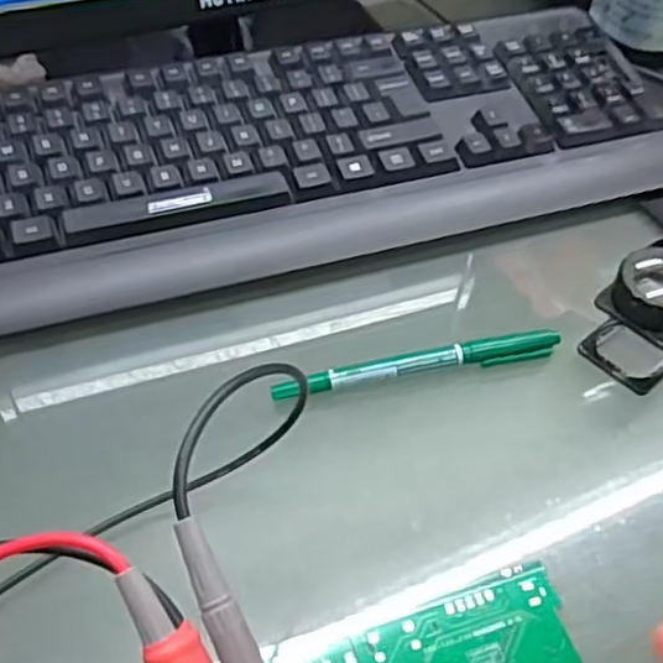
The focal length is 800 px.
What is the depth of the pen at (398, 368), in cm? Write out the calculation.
Opposite edges: (271, 387), (561, 340)
Actual span across the view ≈ 13.9 cm
Span in pixels = √((561 − 271)² + (387 − 340)²) = 294 px
Depth = focal length × actual span ÷ span in pixels = 800 × 13.9 ÷ 294 = 37.8 cm
